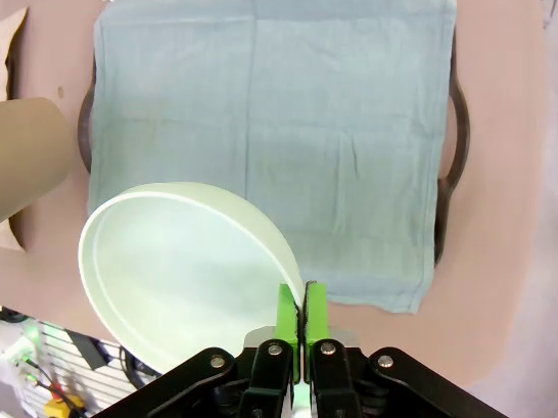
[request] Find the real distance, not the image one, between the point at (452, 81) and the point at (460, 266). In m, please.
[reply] approx. 0.198 m
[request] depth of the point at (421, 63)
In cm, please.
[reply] approx. 32.5 cm
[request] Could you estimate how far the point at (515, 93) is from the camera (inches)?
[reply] approx. 12.6 in
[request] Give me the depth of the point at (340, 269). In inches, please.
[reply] approx. 14.5 in
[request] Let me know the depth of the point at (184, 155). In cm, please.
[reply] approx. 39.8 cm
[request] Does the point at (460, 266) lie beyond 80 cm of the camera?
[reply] no
